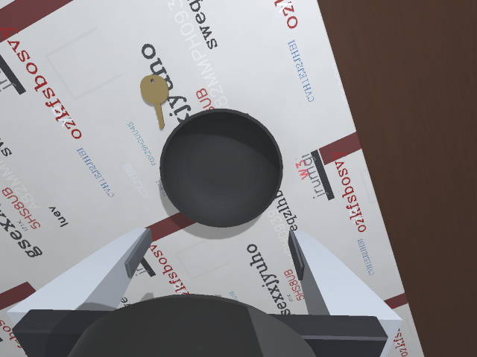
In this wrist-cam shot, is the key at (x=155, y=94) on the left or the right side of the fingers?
Left.

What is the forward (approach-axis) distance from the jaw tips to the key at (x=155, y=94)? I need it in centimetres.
14.9 cm more.

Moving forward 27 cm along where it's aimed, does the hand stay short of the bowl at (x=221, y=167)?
No.

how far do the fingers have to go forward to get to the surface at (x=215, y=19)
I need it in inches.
Estimated 6.4 in.

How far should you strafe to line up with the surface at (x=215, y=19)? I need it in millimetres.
Around 15 mm left.

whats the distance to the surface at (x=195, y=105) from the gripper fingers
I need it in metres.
0.164 m in a straight line.

